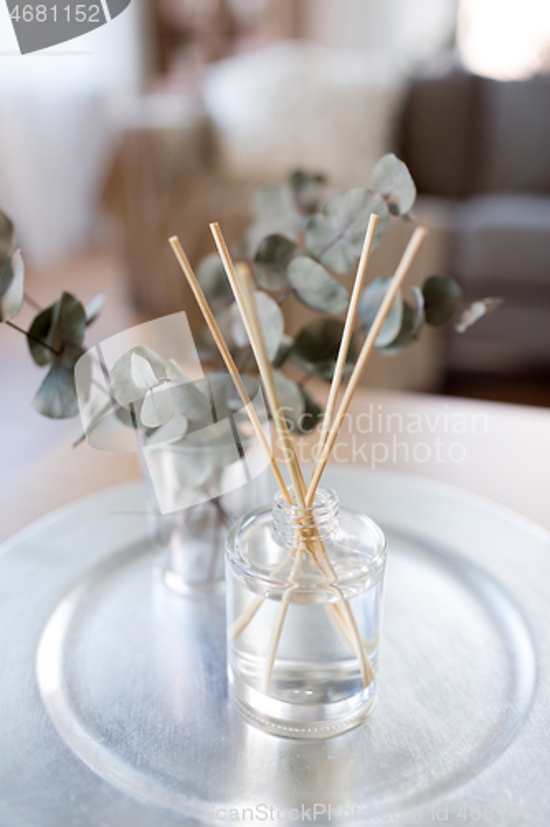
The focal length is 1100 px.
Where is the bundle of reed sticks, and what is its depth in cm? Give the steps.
Position in the image: (279, 420)
Endpoints: (217, 225), (266, 692)
Span in pixels = √((266 − 217)² + (692 − 225)²) = 470 px
Real span ≈ 19.4 cm
Depth = focal length × real span / span in pixels = 1100 × 19.4 / 470 = 45.4 cm
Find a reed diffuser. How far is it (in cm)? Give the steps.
Position in the image: (304, 546)
Endpoints: (304, 735), (374, 214)
Span in pixels = √((374 − 304)² + (735 − 214)²) = 526 px
Real span ≈ 22.2 cm
Depth = focal length × real span / span in pixels = 1100 × 22.2 / 526 = 46.4 cm
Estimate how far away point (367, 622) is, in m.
0.470
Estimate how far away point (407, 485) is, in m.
0.661
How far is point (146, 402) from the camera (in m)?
0.457
